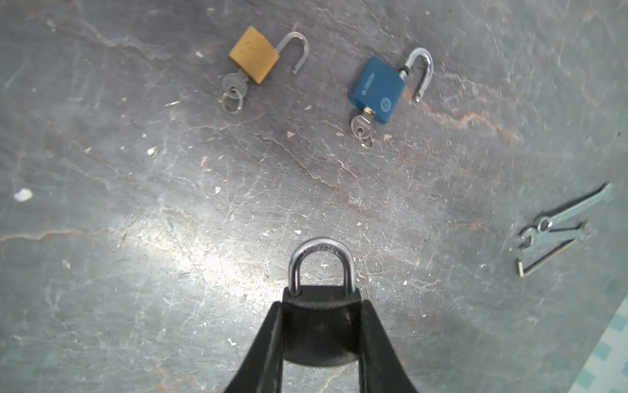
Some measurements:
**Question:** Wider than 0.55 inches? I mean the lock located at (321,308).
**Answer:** Yes.

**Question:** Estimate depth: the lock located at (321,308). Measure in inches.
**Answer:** 3 inches.

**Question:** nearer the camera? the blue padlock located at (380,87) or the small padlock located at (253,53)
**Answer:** The small padlock.

